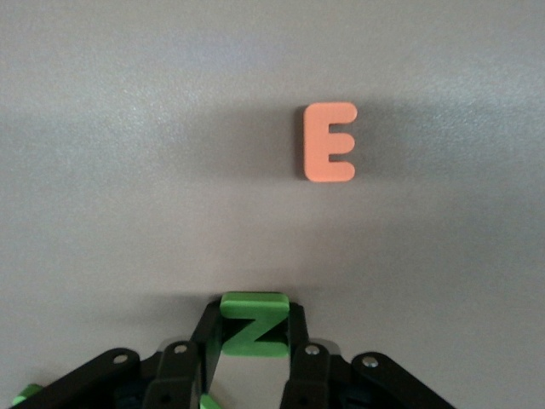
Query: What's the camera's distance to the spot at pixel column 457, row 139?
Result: around 14.2 centimetres
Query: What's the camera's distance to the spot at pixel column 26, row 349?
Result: around 16.1 centimetres
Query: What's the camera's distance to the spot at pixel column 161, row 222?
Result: around 14.8 centimetres
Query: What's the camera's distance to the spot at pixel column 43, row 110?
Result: around 13.6 centimetres
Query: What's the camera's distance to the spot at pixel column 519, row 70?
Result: around 13.6 centimetres
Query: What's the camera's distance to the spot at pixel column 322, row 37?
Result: around 13.2 centimetres
